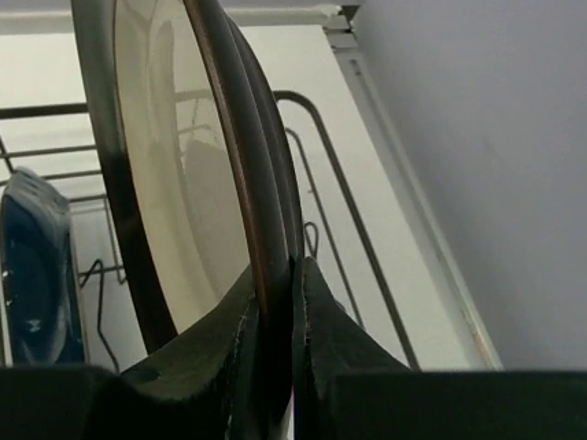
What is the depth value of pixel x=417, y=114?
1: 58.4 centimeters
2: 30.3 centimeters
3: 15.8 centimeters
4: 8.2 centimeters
1: 58.4 centimeters
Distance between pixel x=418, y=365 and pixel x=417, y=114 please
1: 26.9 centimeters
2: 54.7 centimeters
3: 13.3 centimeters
1: 26.9 centimeters
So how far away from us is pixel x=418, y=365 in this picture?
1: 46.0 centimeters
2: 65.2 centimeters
1: 46.0 centimeters
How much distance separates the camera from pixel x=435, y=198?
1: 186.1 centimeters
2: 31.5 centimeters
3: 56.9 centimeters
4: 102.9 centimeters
3: 56.9 centimeters
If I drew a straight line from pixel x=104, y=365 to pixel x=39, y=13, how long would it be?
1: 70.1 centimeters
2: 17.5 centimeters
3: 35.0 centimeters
3: 35.0 centimeters
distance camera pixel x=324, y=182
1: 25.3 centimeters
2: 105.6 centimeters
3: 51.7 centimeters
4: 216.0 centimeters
3: 51.7 centimeters
